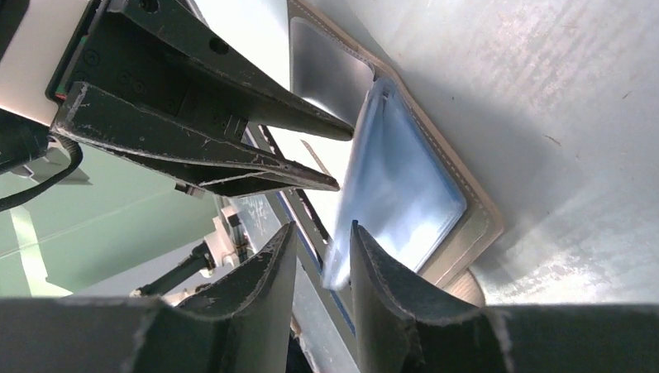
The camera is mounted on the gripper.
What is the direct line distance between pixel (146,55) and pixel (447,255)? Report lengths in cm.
16.8 cm.
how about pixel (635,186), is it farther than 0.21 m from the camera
No.
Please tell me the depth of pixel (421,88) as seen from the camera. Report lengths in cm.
14.6 cm.
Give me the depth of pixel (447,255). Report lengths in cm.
16.4 cm.
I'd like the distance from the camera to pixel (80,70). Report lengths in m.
0.146 m.
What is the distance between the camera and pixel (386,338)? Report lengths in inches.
2.4 in.
